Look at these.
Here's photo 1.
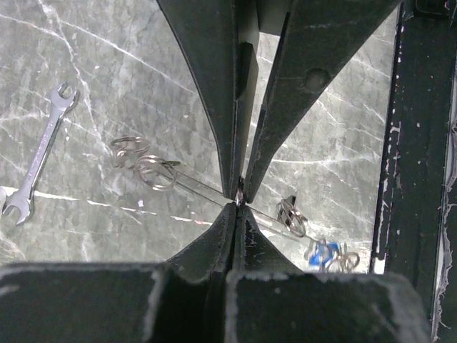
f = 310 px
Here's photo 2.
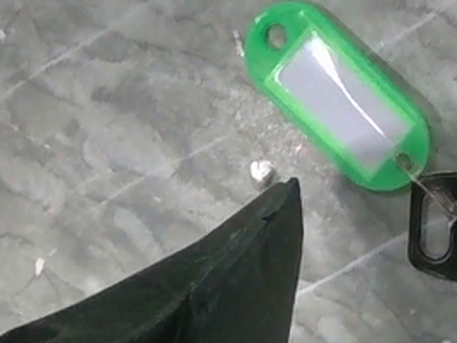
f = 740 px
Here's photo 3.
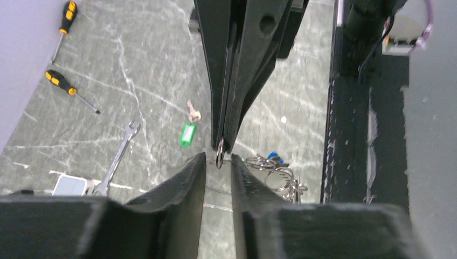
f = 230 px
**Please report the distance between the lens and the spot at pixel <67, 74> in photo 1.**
~39.3 cm.

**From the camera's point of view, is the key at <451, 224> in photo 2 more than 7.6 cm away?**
Yes.

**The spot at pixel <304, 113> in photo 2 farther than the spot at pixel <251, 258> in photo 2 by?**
~4.8 cm.

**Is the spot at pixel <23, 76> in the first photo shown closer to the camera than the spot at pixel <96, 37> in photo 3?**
Yes.

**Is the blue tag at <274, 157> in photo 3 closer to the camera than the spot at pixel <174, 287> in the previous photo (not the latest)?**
No.

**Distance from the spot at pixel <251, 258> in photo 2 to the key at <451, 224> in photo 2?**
~5.8 cm.

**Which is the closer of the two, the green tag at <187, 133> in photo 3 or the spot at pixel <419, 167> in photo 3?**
The spot at pixel <419, 167> in photo 3.

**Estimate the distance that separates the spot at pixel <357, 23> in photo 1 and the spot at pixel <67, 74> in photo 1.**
~40.6 cm.

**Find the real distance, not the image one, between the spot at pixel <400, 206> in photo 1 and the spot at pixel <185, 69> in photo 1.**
~28.6 cm.

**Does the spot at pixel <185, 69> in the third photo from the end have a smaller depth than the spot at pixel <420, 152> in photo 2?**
No.

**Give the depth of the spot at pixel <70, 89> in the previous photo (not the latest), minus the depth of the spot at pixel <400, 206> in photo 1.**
-11.7 cm.

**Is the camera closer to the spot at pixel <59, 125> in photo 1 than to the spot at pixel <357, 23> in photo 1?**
No.

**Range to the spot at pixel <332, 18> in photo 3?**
~48.0 cm.

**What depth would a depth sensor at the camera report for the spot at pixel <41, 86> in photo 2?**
~19.6 cm.

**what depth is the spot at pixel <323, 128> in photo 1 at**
~33.6 cm.

